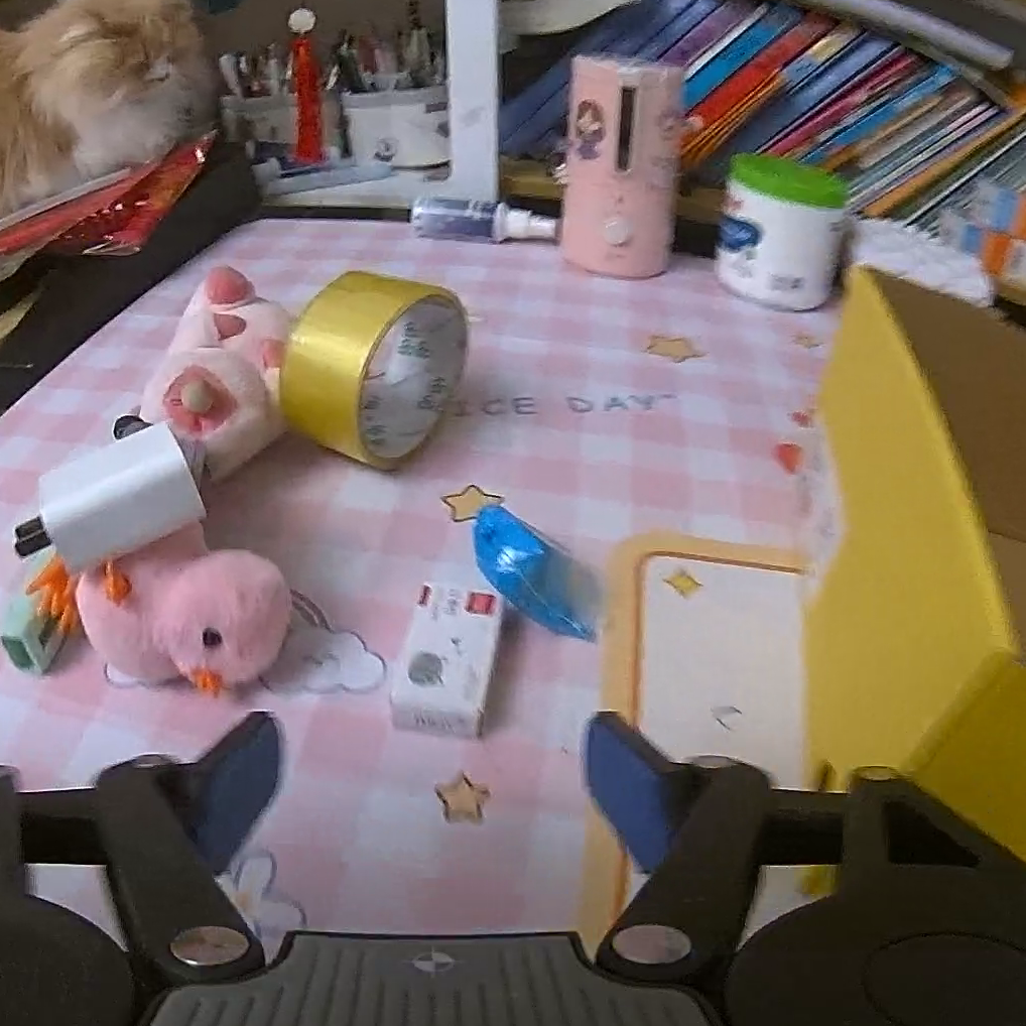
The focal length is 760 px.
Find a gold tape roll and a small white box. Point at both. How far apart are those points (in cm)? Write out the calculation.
Gold tape roll: at (376, 365), depth ≈ 32.3 cm
Small white box: at (449, 660), depth ≈ 25.1 cm
Difference in the image plane ≈ 12.1 cm
Depth difference = 32.3 - 25.1 = 7.2 cm
Straight-line distance = √(difference in the image plane² + depth difference²) = √(12.1² + 7.2²) = 14.1 cm
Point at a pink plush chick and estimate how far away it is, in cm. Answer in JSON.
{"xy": [195, 620], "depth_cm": 23.6}
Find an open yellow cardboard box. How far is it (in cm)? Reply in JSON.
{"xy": [990, 736], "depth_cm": 12.8}
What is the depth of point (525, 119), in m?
0.606
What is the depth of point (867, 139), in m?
0.525
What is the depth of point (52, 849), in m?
0.077
